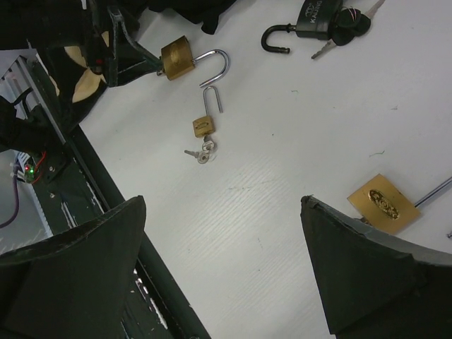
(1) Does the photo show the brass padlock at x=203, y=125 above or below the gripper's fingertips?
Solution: above
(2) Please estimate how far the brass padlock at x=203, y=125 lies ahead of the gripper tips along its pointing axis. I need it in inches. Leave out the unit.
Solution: 9.2
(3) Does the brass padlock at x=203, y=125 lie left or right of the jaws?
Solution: left
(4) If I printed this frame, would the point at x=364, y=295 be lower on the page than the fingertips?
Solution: yes
